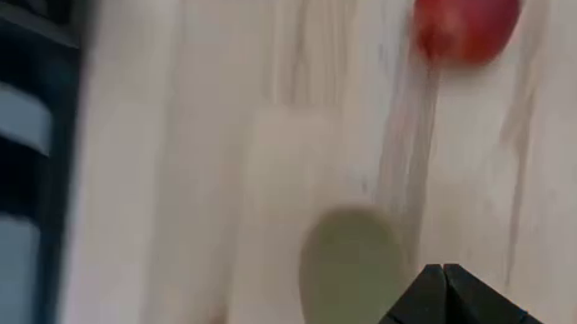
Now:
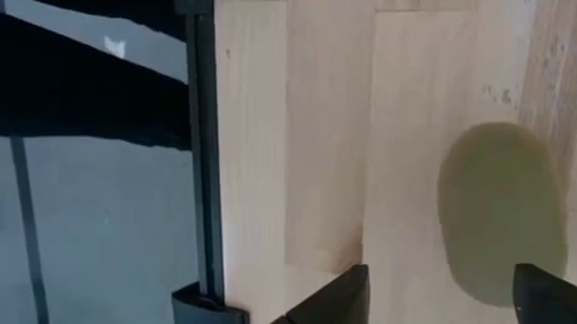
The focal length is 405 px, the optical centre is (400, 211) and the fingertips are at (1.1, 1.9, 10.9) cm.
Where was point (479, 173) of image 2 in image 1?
[337, 248]
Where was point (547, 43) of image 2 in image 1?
[397, 145]
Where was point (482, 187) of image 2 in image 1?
[338, 260]
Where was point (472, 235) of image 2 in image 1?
[328, 304]
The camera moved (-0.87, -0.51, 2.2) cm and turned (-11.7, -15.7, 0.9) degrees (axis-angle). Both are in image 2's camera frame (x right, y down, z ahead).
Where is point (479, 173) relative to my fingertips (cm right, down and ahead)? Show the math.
In image 1: (337, 248)
Lens distortion: small
Without the rotation = (337, 248) rotated by (11.7, 15.7, -0.9) degrees = (449, 165)
Disparity in x = 449 - 479 = -30 px
Pixels from centre = 449 - 400 = 49 px
Depth = (focal length * move right - pixels from centre * move ahead) / disparity = (405 * (-0.87) - 49 * 2.2) / (-30) = (-352.35 - 107.8) / (-30) = -460.15 / (-30) = 15.3 cm
Right of the camera = (x - centre x) * depth / focal length = (479 - 400) * 15.3 / 405 = 3.0 cm
Down from the camera = (y - centre y) * depth / focal length = (173 - 211) * 15.3 / 405 = -1.4 cm
From the fingertips = (right, down, depth) - fingertips = (3.0, -1.4, 15.3) - (1.1, 1.9, 10.9) = (1.9, -3.3, 4.4) cm
Between the fingers? no
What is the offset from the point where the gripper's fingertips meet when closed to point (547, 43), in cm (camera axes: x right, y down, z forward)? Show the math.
In image 1: (397, 145)
Lens distortion: small
Without the rotation = (397, 145) rotated by (11.7, 15.7, -0.9) degrees = (512, 50)
Disparity in x = 512 - 547 = -35 px
Pixels from centre = 512 - 400 = 112 px
Depth = (focal length * move right - pixels from centre * move ahead) / disparity = (405 * (-0.87) - 112 * 2.2) / (-35) = (-352.35 - 246.4) / (-35) = -598.75 / (-35) = 17.1 cm
Right of the camera = (x - centre x) * depth / focal length = (547 - 400) * 17.1 / 405 = 6.2 cm
Down from the camera = (y - centre y) * depth / focal length = (43 - 211) * 17.1 / 405 = -7.1 cm
From the fingertips = (right, down, depth) - fingertips = (6.2, -7.1, 17.1) - (1.1, 1.9, 10.9) = (5.1, -9.0, 6.2) cm
Between the fingers? no
